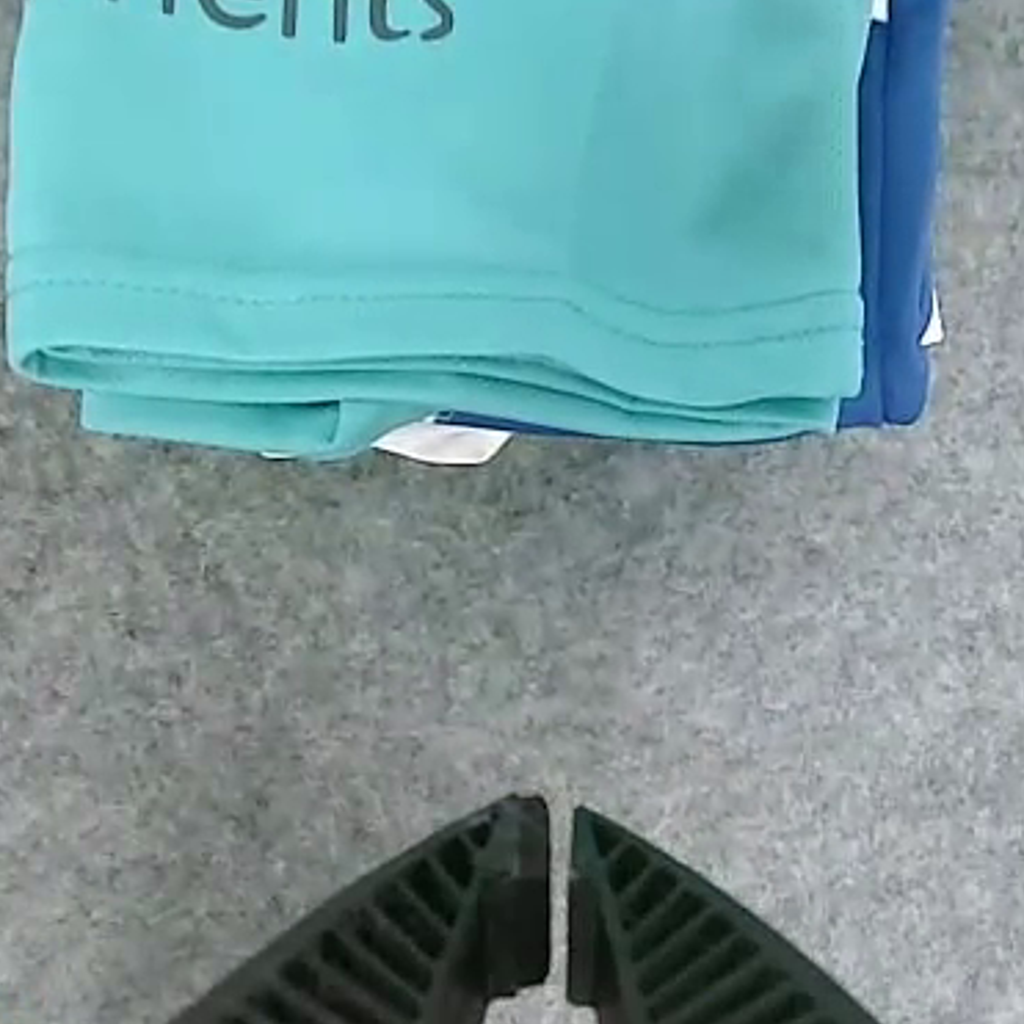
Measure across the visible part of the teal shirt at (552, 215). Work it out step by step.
Physical size ~ 15.7 cm
Edges: (6, 215), (934, 215)
Size in the image = 934 - 6 = 928 px
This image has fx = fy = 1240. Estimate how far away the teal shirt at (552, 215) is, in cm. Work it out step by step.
Distance from the camera = focal length * physical size / size in the image = 1240 * 15.7 / 928 = 21.0 cm
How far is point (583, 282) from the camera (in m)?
0.213
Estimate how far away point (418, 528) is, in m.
0.268
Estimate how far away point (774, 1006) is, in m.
0.103
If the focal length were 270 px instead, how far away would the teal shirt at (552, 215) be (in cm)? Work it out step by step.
Distance from the camera = focal length * physical size / size in the image = 270 * 15.7 / 928 = 4.6 cm
